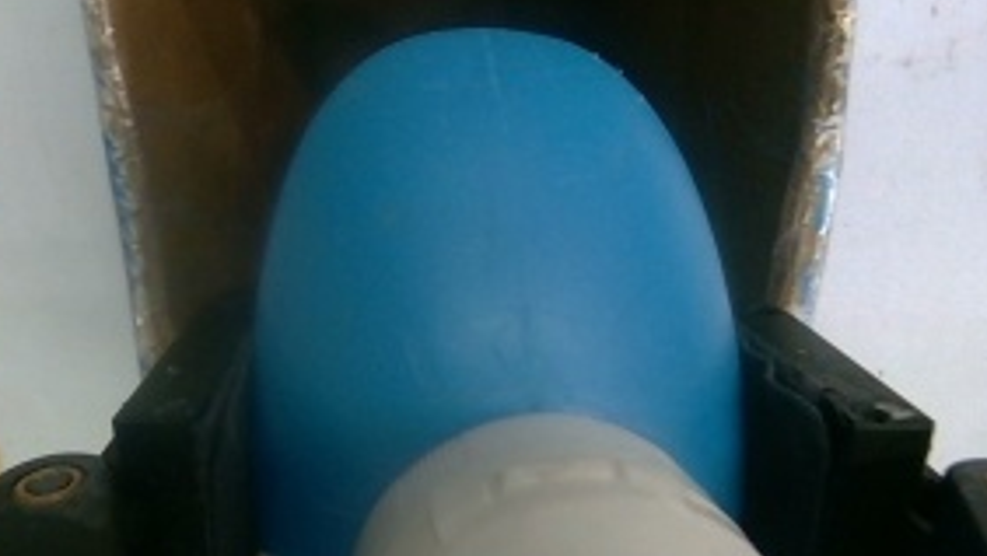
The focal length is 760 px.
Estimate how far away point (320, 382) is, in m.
0.08
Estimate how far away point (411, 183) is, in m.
0.08
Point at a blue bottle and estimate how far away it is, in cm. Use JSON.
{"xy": [495, 278], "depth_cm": 7.5}
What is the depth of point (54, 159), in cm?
28.1
